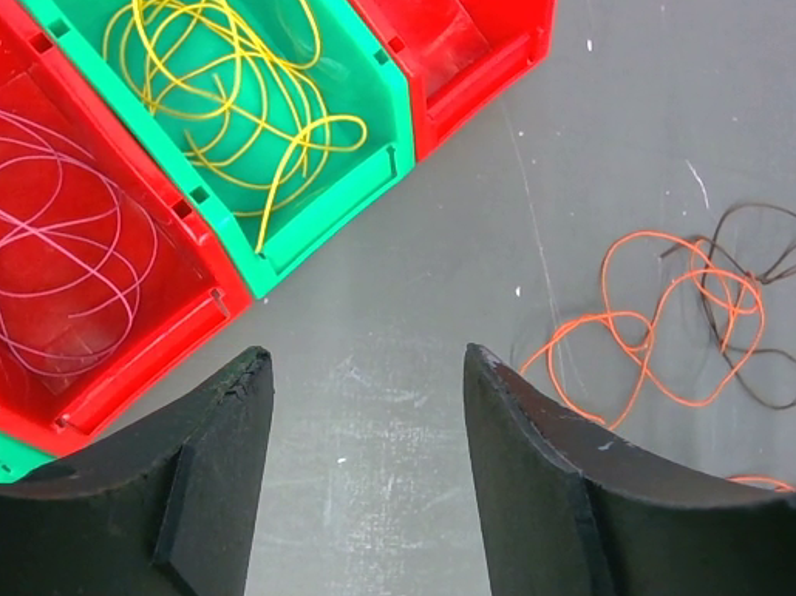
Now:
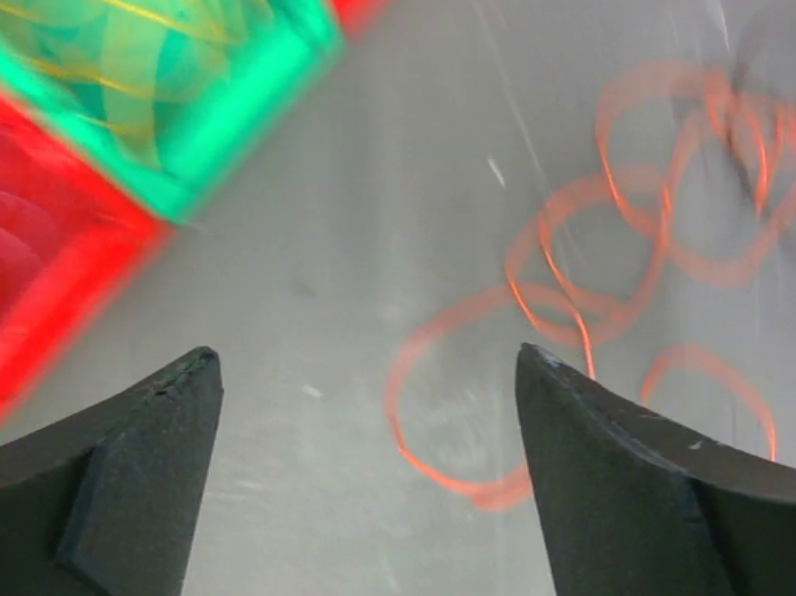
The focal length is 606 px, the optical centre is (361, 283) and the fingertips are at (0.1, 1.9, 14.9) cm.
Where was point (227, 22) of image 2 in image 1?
[336, 143]
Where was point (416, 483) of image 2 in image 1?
[415, 554]
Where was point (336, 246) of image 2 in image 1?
[379, 334]
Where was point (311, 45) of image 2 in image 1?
[393, 170]
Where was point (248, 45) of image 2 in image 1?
[345, 162]
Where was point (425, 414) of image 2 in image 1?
[435, 497]
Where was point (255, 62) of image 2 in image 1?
[348, 176]
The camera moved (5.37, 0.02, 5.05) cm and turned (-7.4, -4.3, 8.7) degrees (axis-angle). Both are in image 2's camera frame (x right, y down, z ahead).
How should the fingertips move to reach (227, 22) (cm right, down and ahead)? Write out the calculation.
Match in image 1: (336, 143)
Lens distortion: small
Without the rotation = (336, 143) rotated by (7.4, 4.3, -8.7) degrees = (354, 60)
Shift in x = 354 - 227 = 127 px
Pixels from centre = 354 - 361 = -7 px
Depth = (focal length * move right - pixels from centre * move ahead) / shift = (606 * 5.37 - (-7) * 5.05) / 127 = (3254.22 - (-35.35)) / 127 = 3289.57 / 127 = 25.9 cm
Right of the camera: about -5.8 cm
Down from the camera: about -11.3 cm
Offset = (right, down, depth) - fingertips = (-5.8, -11.3, 25.9) - (0.1, 1.9, 14.9) = (-5.9, -13.2, 11.0) cm
Between the fingers? no
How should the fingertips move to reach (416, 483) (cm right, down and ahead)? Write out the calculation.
Match in image 1: (415, 554)
Lens distortion: small
Without the rotation = (415, 554) rotated by (7.4, 4.3, -8.7) degrees = (491, 453)
Shift in x = 491 - 416 = 75 px
Pixels from centre = 491 - 361 = 130 px
Depth = (focal length * move right - pixels from centre * move ahead) / shift = (606 * 5.37 - 130 * 5.05) / 75 = (3254.22 - 656.5) / 75 = 2597.72 / 75 = 34.6 cm
Right of the camera = (x - centre x) * depth / focal length = (416 - 361) * 34.6 / 606 = 3.1 cm
Down from the camera = (y - centre y) * depth / focal length = (483 - 283) * 34.6 / 606 = 11.4 cm
Offset = (right, down, depth) - fingertips = (3.1, 11.4, 34.6) - (0.1, 1.9, 14.9) = (3.0, 9.5, 19.7) cm
Between the fingers? no
